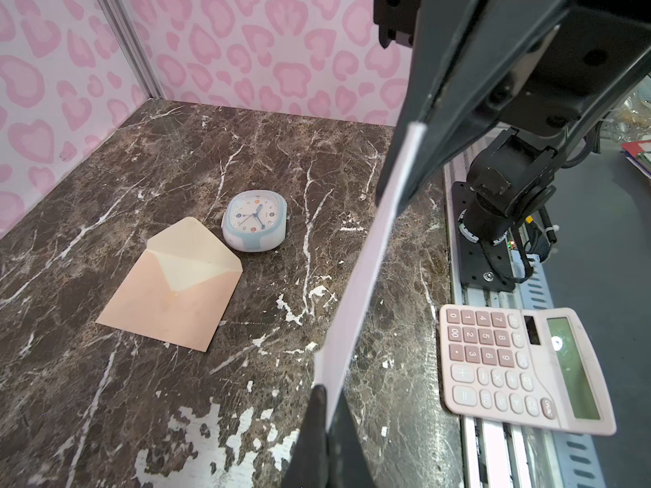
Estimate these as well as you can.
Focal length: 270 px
If we cropped this photo down to only its left half, would the envelope still be in it? yes
If someone blew on the envelope from the side facing the middle of the photo, which way would it drift in the image, right or left? left
